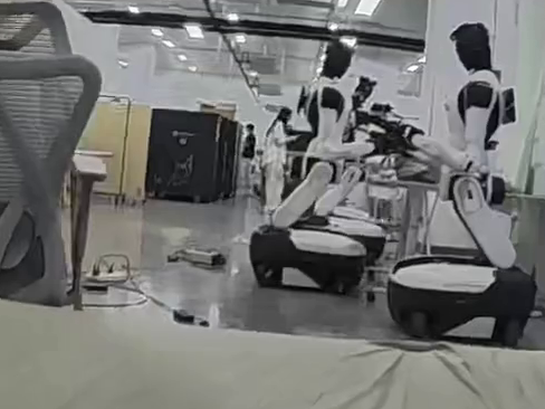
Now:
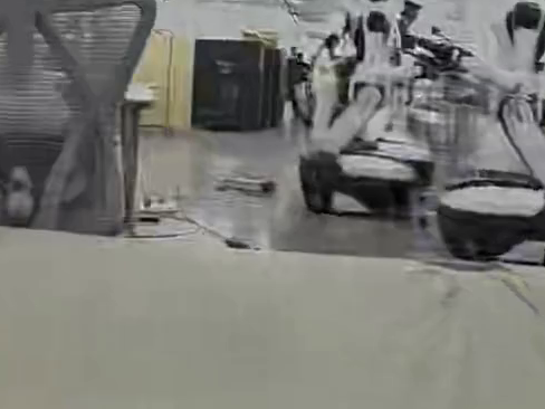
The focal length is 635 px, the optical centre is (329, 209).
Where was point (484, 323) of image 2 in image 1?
[421, 403]
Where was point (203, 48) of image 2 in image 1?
[160, 118]
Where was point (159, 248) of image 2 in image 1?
[96, 319]
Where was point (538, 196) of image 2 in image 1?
[488, 273]
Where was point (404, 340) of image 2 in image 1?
out of view
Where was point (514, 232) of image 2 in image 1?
[463, 309]
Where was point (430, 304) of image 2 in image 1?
[367, 383]
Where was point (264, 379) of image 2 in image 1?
out of view
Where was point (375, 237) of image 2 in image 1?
[323, 312]
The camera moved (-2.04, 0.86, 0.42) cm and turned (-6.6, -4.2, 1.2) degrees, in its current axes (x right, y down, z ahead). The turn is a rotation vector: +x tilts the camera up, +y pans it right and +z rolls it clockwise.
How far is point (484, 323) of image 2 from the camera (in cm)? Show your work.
Same point in image 1: (421, 403)
Lens distortion: too large to triangulate
Depth ≈ 79.6 cm
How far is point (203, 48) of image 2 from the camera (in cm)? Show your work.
Same point in image 1: (160, 118)
Lens distortion: small
Corrected for the turn = (160, 118) rotated by (6.6, 4.2, -1.2) degrees = (203, 47)
Disparity in y = 47 − 48 = -1 px, too small to triangulate
Depth ≈ 710.5 cm
